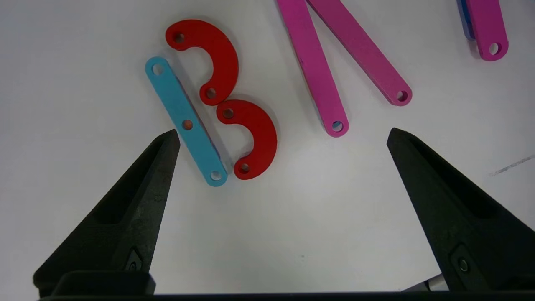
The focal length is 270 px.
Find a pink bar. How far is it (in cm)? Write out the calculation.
Pixel: (335, 15)
Edges: (352, 56), (371, 40)
Span in pixels = sqrt((371 - 352)^2 + (56 - 40)^2) = 25 px
Physical span: about 1.9 cm
Distance = focal length * physical span / span in pixels = 270 * 1.9 / 25 = 20.5 cm
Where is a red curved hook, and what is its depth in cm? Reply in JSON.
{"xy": [190, 34], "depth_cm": 21.6}
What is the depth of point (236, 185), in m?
0.251
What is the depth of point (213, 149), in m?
0.234
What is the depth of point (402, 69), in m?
0.226
